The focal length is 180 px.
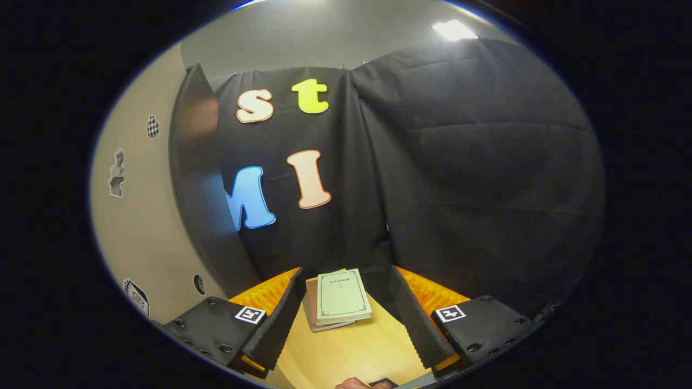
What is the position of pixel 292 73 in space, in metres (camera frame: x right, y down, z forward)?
(-0.330, -0.873, 0.754)

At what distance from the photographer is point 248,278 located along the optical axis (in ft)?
1.427

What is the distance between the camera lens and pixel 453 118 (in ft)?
1.719

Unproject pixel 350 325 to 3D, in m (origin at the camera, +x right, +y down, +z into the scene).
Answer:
(0.013, 0.471, 0.422)

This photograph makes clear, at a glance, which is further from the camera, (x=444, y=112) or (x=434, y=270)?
(x=434, y=270)

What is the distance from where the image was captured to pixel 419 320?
69mm

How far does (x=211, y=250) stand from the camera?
0.870 ft

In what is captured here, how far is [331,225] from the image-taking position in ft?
2.844

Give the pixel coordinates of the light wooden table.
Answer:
(351,351)

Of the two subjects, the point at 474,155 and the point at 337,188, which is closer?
the point at 474,155

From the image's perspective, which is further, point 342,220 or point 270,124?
point 342,220

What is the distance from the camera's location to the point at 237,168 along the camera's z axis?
2.022 feet

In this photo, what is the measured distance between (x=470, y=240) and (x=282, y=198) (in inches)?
32.92

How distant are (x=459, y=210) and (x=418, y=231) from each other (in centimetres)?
22.5

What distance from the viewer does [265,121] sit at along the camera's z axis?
68.9 centimetres

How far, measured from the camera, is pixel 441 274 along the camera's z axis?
2.113ft

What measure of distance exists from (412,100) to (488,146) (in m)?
0.408

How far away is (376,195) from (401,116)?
45.8 cm
